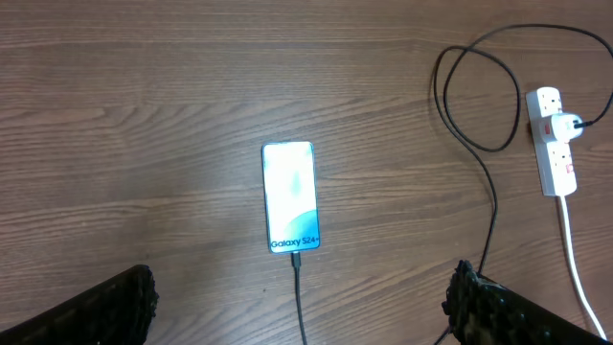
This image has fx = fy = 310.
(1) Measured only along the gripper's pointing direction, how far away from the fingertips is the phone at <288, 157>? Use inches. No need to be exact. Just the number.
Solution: 14
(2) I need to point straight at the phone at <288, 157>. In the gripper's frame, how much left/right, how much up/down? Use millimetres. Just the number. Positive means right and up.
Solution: (-27, -108)
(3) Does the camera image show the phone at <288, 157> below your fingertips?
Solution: no
